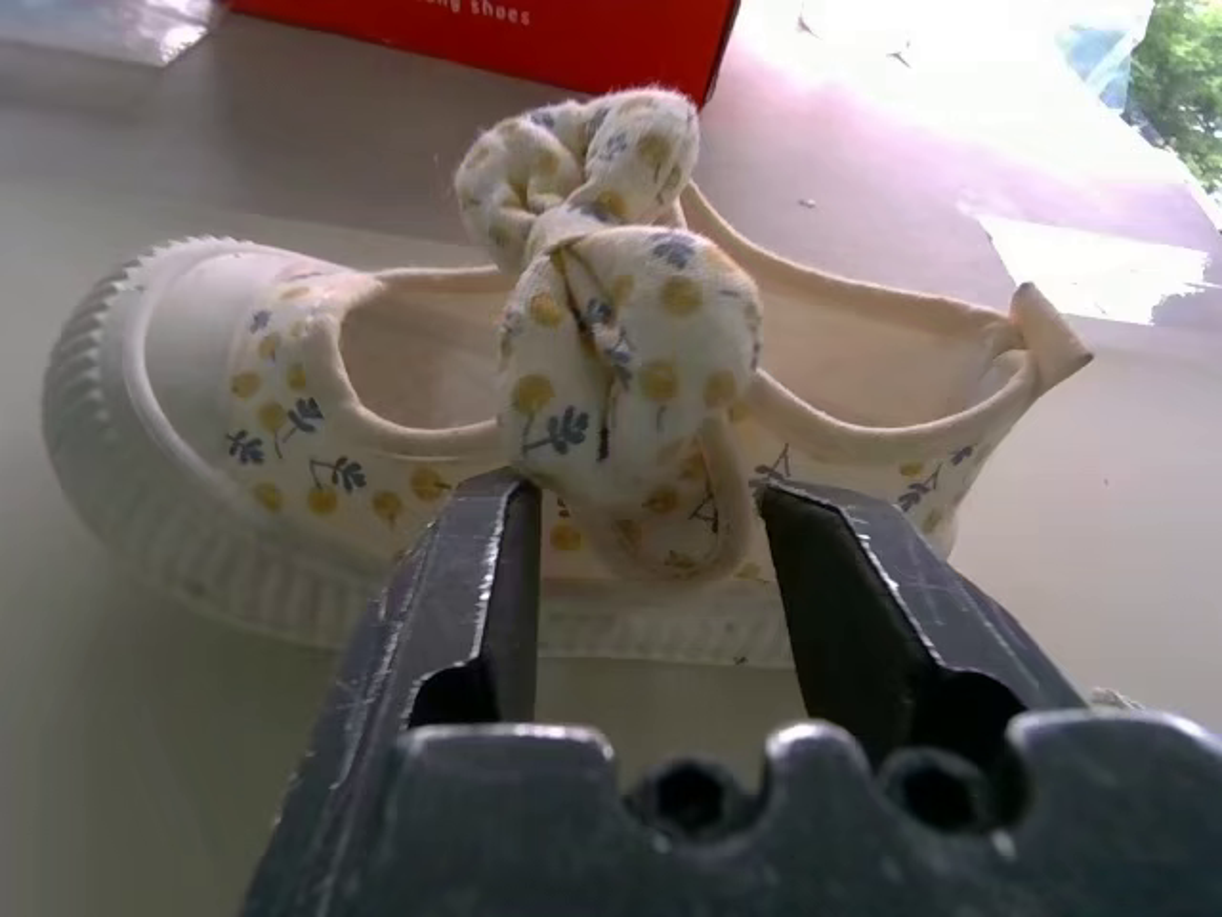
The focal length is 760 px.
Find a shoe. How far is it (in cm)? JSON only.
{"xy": [264, 415], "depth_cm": 12.8}
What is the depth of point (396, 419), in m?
0.134
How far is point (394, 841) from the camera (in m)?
0.052
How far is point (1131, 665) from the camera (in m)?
0.173
